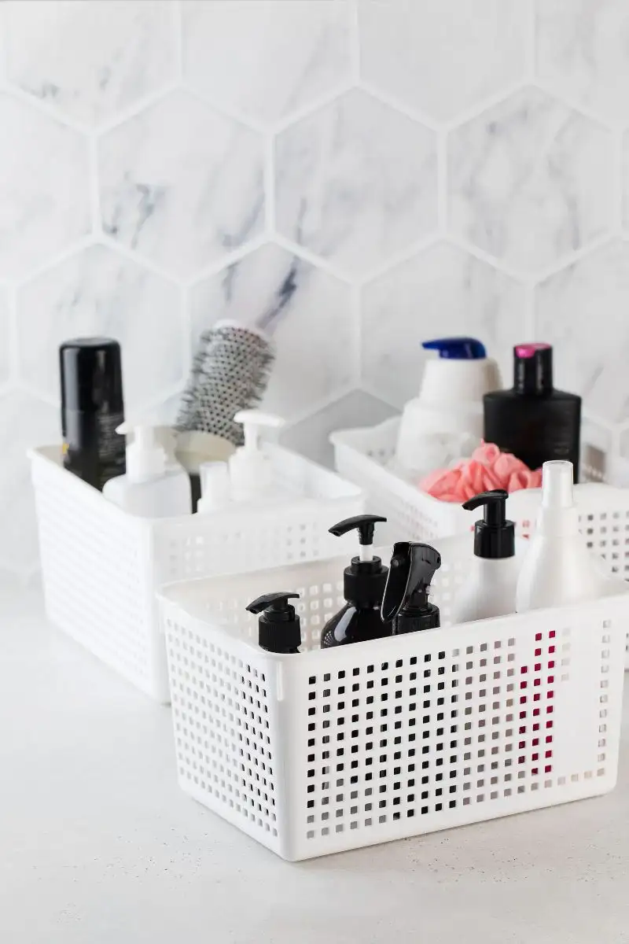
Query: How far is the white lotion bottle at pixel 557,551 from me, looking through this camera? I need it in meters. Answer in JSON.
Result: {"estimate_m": 1.30}
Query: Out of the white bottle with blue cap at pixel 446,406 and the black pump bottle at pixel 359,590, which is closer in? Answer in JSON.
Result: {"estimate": "black pump bottle"}
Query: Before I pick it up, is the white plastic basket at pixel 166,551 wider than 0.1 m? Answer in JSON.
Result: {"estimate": true}
